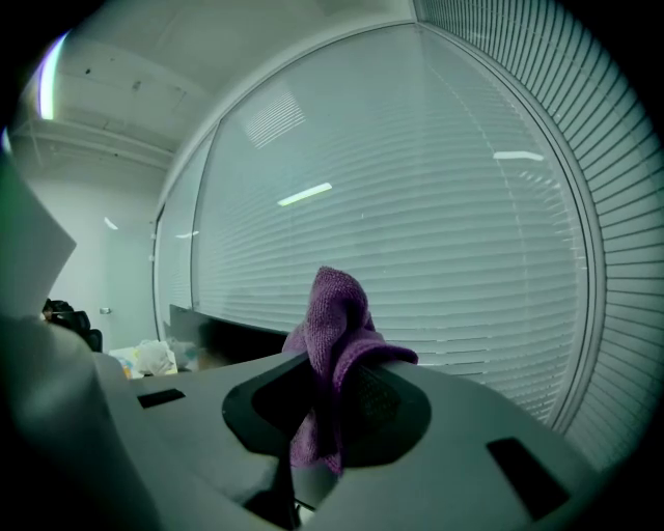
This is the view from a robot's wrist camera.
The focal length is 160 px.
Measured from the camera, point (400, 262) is 21.9 centimeters away.
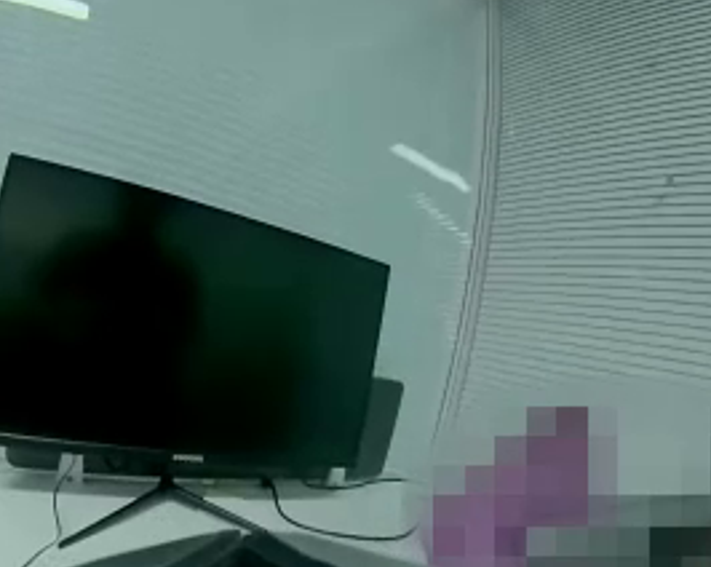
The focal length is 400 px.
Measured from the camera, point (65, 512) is 38.7 centimeters away.
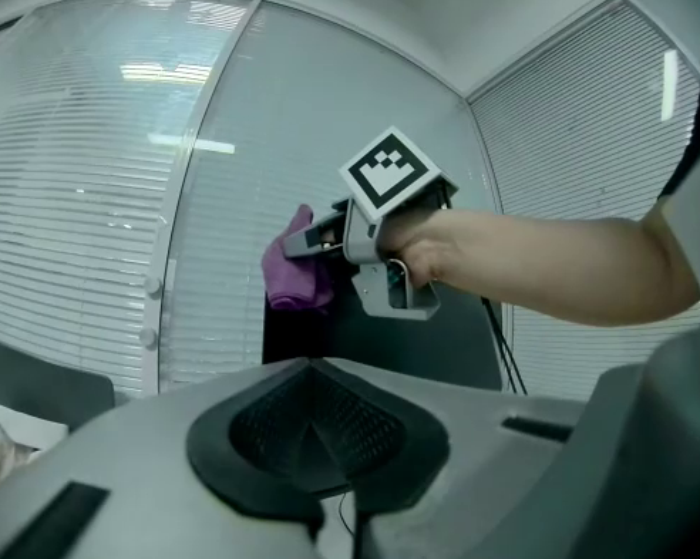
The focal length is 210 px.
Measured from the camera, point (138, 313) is 27.0 centimeters away.
